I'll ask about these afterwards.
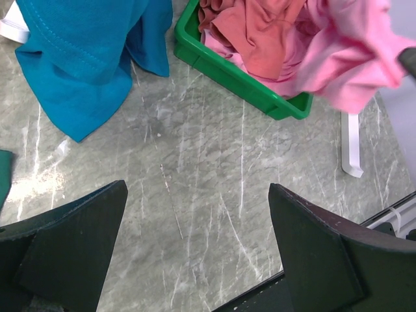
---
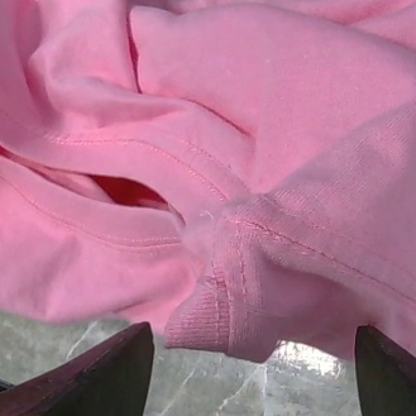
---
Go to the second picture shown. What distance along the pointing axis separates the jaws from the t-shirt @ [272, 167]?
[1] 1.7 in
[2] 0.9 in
[1]
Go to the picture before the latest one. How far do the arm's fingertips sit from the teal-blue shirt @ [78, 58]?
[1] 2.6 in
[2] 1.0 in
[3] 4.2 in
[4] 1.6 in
[3]
